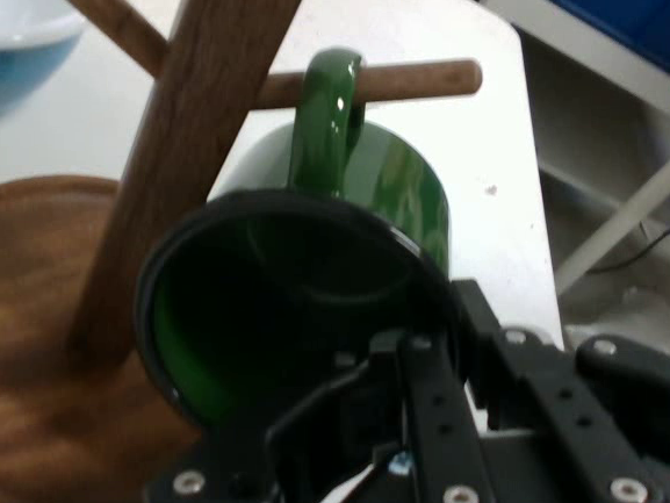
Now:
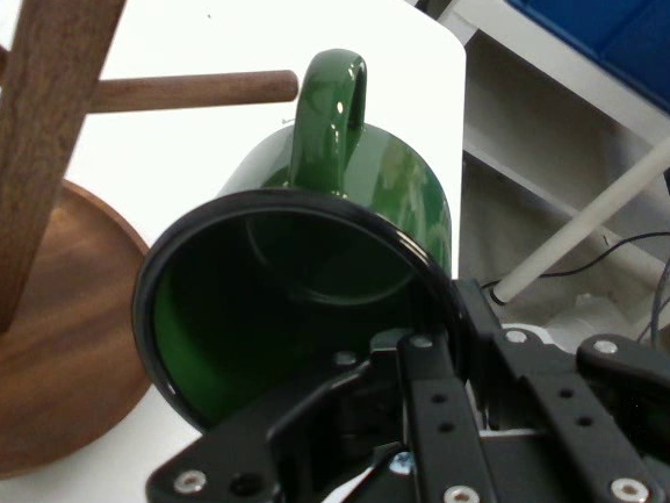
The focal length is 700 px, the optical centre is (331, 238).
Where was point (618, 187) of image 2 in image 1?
[664, 174]
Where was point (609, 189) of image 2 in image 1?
[654, 177]
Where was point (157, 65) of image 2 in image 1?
hidden
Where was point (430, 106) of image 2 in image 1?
[492, 90]
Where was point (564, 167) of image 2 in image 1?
[603, 160]
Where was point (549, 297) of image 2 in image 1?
[596, 294]
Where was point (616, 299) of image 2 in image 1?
[662, 292]
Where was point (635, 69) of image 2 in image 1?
out of view
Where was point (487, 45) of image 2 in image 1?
hidden
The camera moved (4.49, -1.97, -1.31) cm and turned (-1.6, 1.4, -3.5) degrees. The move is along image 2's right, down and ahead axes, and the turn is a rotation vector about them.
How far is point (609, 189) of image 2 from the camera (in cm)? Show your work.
Same point in image 1: (654, 177)
Lens distortion: small
Without the rotation = (654, 177) rotated by (1.6, -1.4, 3.5) degrees = (638, 177)
Disparity in x = 638 - 609 = 29 px
Pixels from centre = 638 - 331 = 307 px
Depth = (focal length * move right - pixels from centre * move ahead) / disparity = (700 * 4.49 - 307 * (-1.31)) / 29 = (3143 - (-402.17)) / 29 = 3545.17 / 29 = 122.2 cm
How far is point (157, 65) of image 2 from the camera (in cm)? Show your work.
Same point in image 1: hidden, so can't triangulate
Estimated depth: about 46.5 cm
